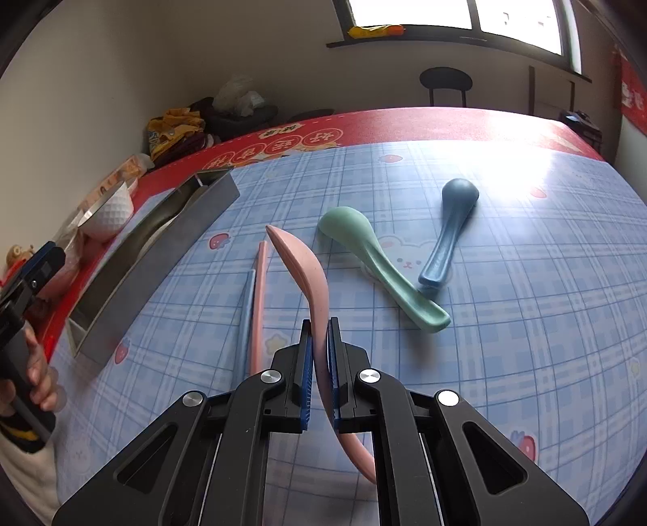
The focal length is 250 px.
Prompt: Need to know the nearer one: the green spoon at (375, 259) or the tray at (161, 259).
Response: the green spoon

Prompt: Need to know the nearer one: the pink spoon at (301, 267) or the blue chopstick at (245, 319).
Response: the pink spoon

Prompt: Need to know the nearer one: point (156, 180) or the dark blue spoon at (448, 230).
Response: the dark blue spoon at (448, 230)

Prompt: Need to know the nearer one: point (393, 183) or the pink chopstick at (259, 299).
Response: the pink chopstick at (259, 299)

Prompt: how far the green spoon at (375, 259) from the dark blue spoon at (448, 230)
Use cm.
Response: 6.4 cm

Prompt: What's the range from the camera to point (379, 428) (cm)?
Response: 6.1 cm

